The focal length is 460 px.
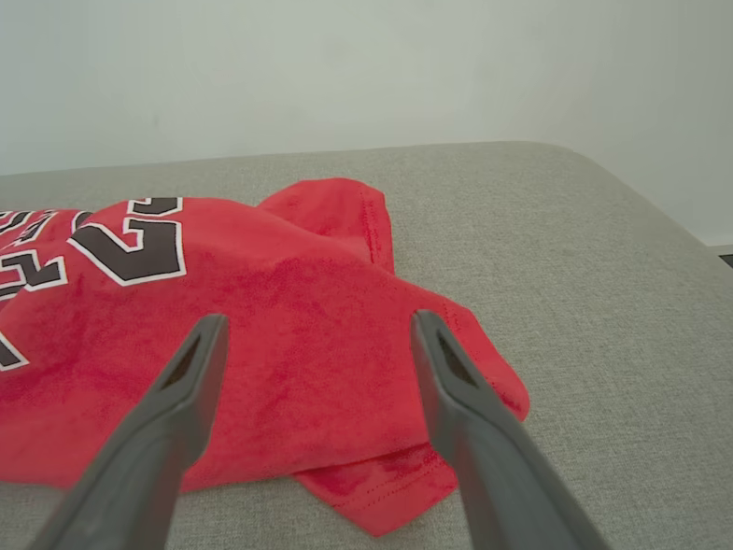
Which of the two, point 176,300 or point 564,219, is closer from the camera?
point 176,300

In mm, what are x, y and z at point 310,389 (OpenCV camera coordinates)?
(-27, 55, 214)

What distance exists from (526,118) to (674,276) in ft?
1.36

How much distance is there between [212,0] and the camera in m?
0.55

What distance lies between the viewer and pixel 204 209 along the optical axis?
259 millimetres

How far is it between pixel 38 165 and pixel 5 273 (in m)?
0.50

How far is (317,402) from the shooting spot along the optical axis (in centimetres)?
21.0

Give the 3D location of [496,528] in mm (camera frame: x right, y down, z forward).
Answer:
(19, 36, 63)

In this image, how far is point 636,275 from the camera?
0.32 m

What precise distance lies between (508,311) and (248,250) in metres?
0.16

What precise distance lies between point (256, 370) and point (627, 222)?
328mm

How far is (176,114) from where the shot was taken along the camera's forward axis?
24.13 inches

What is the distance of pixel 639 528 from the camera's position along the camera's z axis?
192mm

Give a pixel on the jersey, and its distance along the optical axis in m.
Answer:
(260,317), 0.225 m

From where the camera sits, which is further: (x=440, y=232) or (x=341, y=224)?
(x=440, y=232)

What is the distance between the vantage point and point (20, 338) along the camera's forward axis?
19.7 cm

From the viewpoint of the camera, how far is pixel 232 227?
0.25 meters

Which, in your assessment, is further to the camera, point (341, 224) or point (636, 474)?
point (341, 224)
